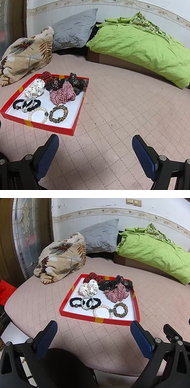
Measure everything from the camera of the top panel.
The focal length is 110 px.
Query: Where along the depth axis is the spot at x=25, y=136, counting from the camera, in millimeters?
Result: about 222 mm
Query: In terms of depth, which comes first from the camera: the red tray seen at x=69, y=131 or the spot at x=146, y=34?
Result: the red tray seen at x=69, y=131
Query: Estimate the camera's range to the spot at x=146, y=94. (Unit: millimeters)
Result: about 445 mm
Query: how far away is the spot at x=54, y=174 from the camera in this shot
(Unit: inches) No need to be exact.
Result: about 7 in
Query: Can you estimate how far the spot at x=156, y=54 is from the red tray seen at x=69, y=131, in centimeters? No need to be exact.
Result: about 60 cm
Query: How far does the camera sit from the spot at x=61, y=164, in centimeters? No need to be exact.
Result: about 19 cm
